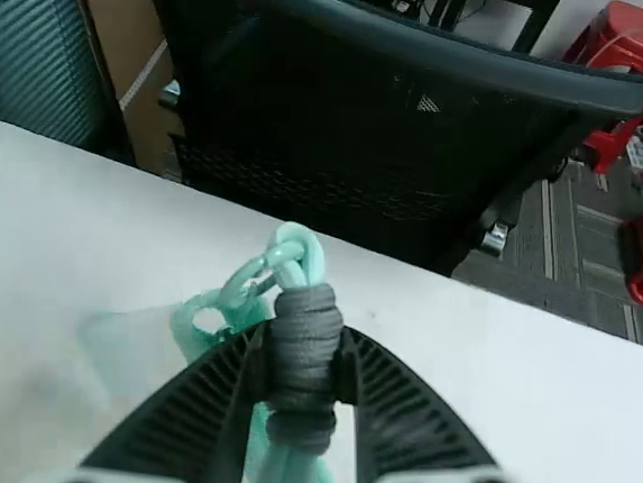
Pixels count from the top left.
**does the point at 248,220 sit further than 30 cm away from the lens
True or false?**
true

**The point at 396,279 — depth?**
44.8 cm

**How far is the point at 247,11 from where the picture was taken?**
43.6 cm

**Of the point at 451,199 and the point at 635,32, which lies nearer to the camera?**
the point at 451,199

